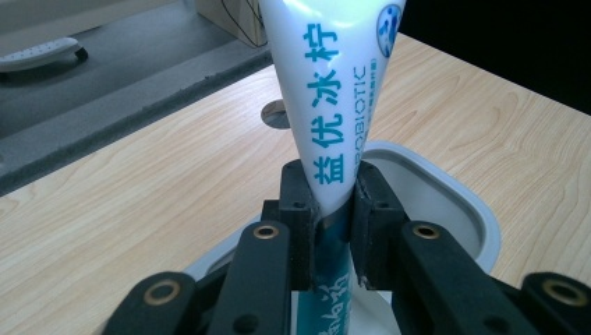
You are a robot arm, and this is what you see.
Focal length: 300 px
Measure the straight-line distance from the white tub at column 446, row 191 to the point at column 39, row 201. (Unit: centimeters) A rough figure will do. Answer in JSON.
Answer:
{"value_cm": 32}
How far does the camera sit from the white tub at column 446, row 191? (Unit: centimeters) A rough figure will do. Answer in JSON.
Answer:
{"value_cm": 14}
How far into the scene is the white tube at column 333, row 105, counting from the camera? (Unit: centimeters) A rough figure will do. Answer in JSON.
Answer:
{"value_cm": 7}
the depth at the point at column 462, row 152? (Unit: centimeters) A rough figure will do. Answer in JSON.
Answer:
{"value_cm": 30}
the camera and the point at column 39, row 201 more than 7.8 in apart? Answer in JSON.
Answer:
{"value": true}
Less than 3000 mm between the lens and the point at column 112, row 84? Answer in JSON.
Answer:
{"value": true}
